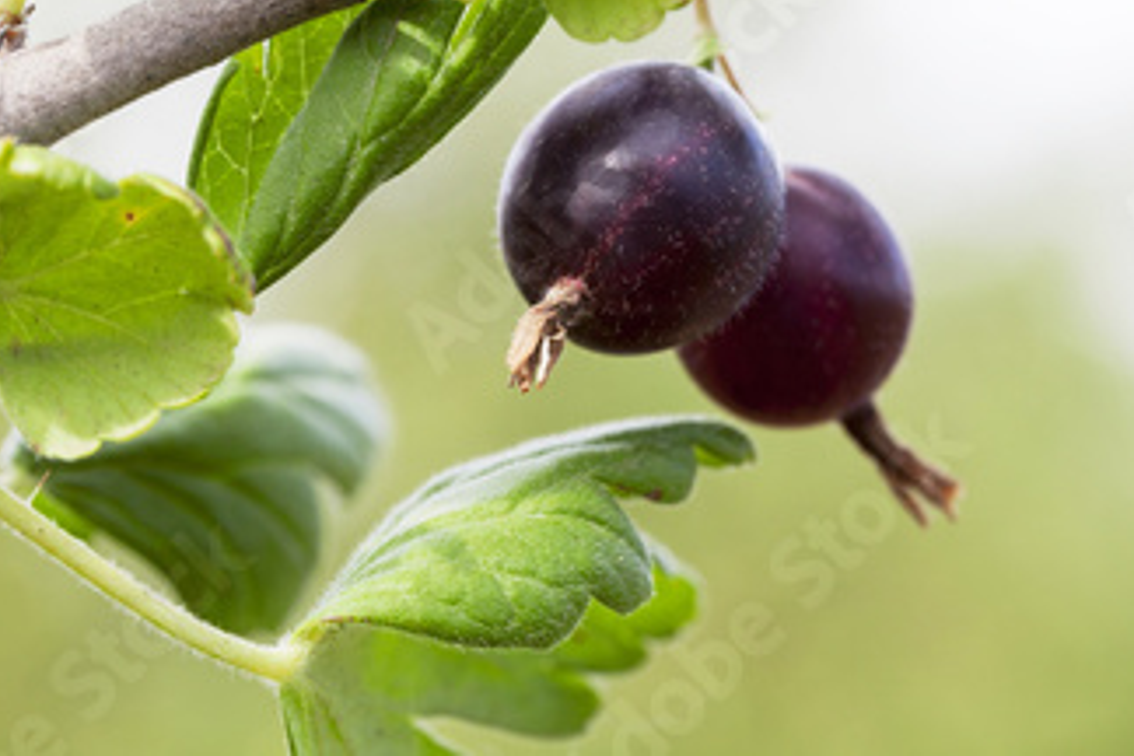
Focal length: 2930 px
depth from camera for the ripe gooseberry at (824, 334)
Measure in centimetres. 15.5
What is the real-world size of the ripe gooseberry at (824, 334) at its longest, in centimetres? 2.0
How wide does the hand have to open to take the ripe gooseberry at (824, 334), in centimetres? 1.2
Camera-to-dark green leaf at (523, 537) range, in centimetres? 13.1
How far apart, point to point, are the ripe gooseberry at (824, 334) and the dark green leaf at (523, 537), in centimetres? 3.0
